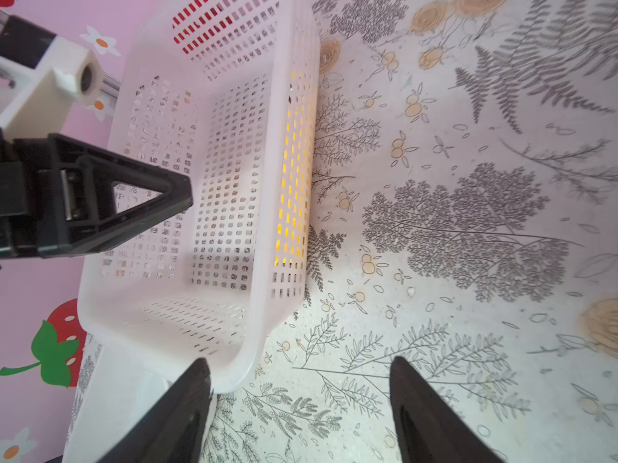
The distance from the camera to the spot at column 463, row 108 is 20.6 cm.
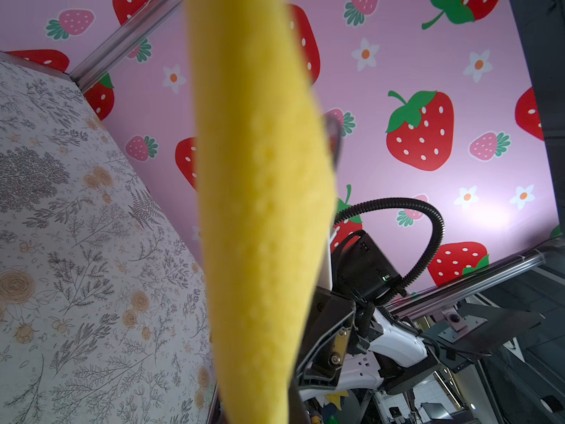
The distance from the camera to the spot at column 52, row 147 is 40.3 cm.
